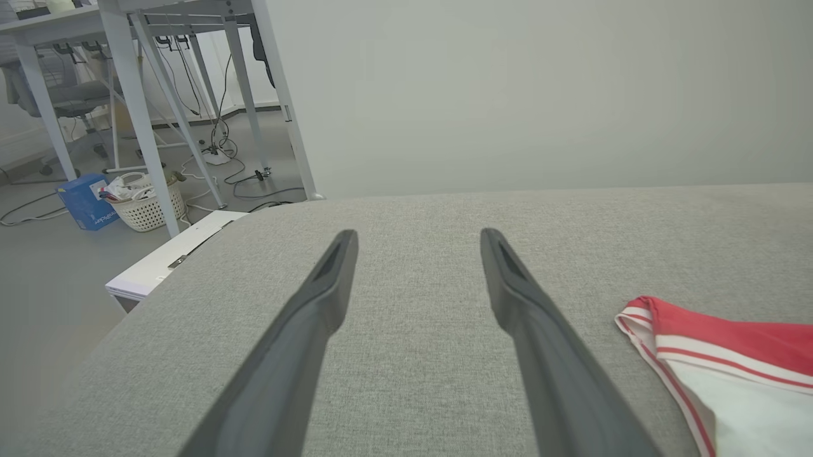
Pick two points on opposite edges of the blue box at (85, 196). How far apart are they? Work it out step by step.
Real size ≈ 22.5 cm
Endpoints: (78, 178), (99, 228)
Size in pixels = sqrt((99 - 78)^2 + (228 - 178)^2) = 54 px
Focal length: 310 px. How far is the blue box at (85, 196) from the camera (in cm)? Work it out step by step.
Distance = focal length * real size / size in pixels = 310 * 22.5 / 54 = 129.2 cm
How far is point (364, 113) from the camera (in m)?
0.64
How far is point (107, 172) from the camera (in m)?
1.94
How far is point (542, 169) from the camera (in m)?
0.65
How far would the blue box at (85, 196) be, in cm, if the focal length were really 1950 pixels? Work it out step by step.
Distance = focal length * real size / size in pixels = 1950 * 22.5 / 54 = 812.5 cm
